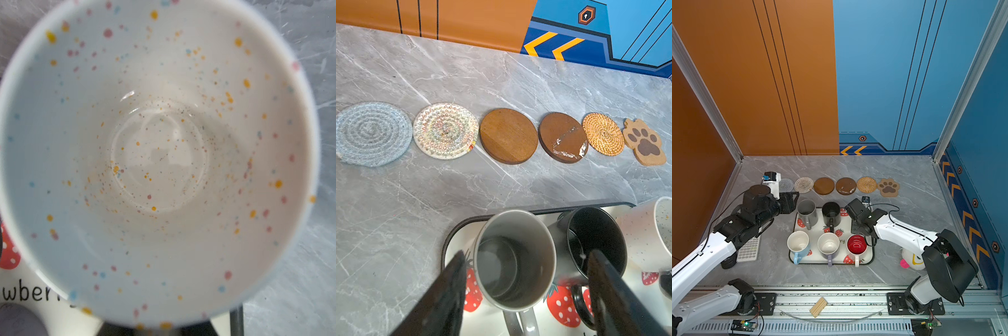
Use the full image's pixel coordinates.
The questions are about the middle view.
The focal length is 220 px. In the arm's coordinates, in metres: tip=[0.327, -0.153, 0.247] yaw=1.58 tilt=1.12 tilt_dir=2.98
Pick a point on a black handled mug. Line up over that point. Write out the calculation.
Black handled mug: pixel (592, 235)
Where the gripper would land: (480, 286)
Error right in the picture: about 0.164 m
Error up in the picture: about 0.063 m
Picture right, in the arm's axes = (cos(yaw), sin(yaw)) = (cos(1.58), sin(1.58)) = (-0.009, 1.000)
Picture up, in the arm's axes = (-sin(yaw), cos(yaw)) = (-1.000, -0.009)
Move = error right * picture right + error up * picture up = 0.164 * (-0.009, 1.000) + 0.063 * (-1.000, -0.009) = (-0.064, 0.163) m
Goal = tip + move = (0.327, -0.153) + (-0.064, 0.163) = (0.263, 0.010) m
Distance to move = sqrt((-0.064)^2 + 0.163^2) = 0.175 m
Lined up already (within 0.02 m)? 0.175 >= 0.02, so no
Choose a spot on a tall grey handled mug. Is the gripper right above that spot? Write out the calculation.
Tall grey handled mug: pixel (515, 259)
Where the gripper would land: (480, 286)
Error right in the picture: about 0.063 m
Error up in the picture: about 0.036 m
Picture right, in the arm's axes = (cos(yaw), sin(yaw)) = (cos(1.58), sin(1.58)) = (-0.009, 1.000)
Picture up, in the arm's axes = (-sin(yaw), cos(yaw)) = (-1.000, -0.009)
Move = error right * picture right + error up * picture up = 0.063 * (-0.009, 1.000) + 0.036 * (-1.000, -0.009) = (-0.037, 0.063) m
Goal = tip + move = (0.327, -0.153) + (-0.037, 0.063) = (0.290, -0.090) m
Distance to move = sqrt((-0.037)^2 + 0.063^2) = 0.073 m
Lined up (within 0.02 m)? 0.073 >= 0.02, so no
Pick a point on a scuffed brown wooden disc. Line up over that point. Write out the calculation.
Scuffed brown wooden disc: pixel (563, 141)
Where the gripper would land: (480, 286)
Error right in the picture: about 0.154 m
Error up in the picture: about 0.238 m
Picture right, in the arm's axes = (cos(yaw), sin(yaw)) = (cos(1.58), sin(1.58)) = (-0.009, 1.000)
Picture up, in the arm's axes = (-sin(yaw), cos(yaw)) = (-1.000, -0.009)
Move = error right * picture right + error up * picture up = 0.154 * (-0.009, 1.000) + 0.238 * (-1.000, -0.009) = (-0.239, 0.152) m
Goal = tip + move = (0.327, -0.153) + (-0.239, 0.152) = (0.088, -0.001) m
Distance to move = sqrt((-0.239)^2 + 0.152^2) = 0.283 m
Lined up already (within 0.02 m)? 0.283 >= 0.02, so no
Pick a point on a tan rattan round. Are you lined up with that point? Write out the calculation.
Tan rattan round: pixel (603, 133)
Where the gripper would land: (480, 286)
Error right in the picture: about 0.262 m
Error up in the picture: about 0.286 m
Picture right, in the arm's axes = (cos(yaw), sin(yaw)) = (cos(1.58), sin(1.58)) = (-0.009, 1.000)
Picture up, in the arm's axes = (-sin(yaw), cos(yaw)) = (-1.000, -0.009)
Move = error right * picture right + error up * picture up = 0.262 * (-0.009, 1.000) + 0.286 * (-1.000, -0.009) = (-0.288, 0.259) m
Goal = tip + move = (0.327, -0.153) + (-0.288, 0.259) = (0.039, 0.106) m
Distance to move = sqrt((-0.288)^2 + 0.259^2) = 0.387 m
Lined up (within 0.02 m)? 0.387 >= 0.02, so no
